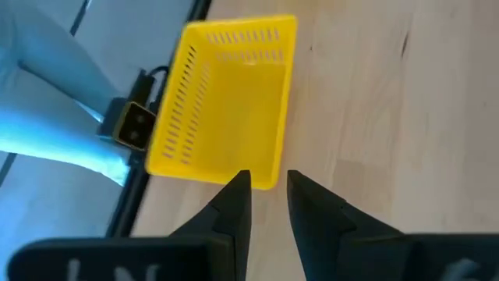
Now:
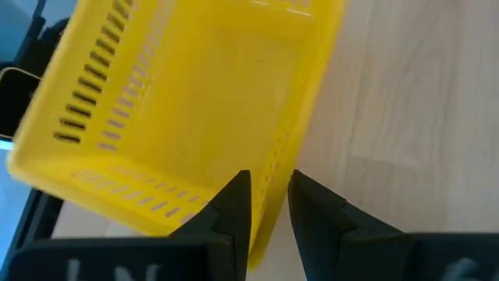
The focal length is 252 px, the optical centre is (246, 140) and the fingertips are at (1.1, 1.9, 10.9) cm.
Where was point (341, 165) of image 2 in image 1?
[332, 165]
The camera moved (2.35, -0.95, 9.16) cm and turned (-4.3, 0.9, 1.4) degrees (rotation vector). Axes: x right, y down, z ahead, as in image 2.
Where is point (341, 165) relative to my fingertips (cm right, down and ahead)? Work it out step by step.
In image 1: (332, 165)
Lens distortion: small
Corrected for the turn = (332, 165) rotated by (4.3, -0.9, -1.4) degrees = (328, 144)
Disparity in y = 144 - 165 = -21 px
Pixels from centre = 144 - 140 = 4 px
Depth = (focal length · move down - pixels from centre · move ahead) / disparity = (252 · (-0.95) - 4 · 9.16) / (-21) = (-239.4 - 36.64) / (-21) = -276.04 / (-21) = 13.1 cm
Right of the camera = (x - centre x) · depth / focal length = (341 - 246) · 13.1 / 252 = 4.9 cm
Down from the camera = (y - centre y) · depth / focal length = (165 - 140) · 13.1 / 252 = 1.3 cm
From the fingertips = (right, down, depth) - fingertips = (4.9, 1.3, 13.1) - (1.1, 1.9, 10.9) = (3.8, -0.6, 2.2) cm
Between the fingers? no
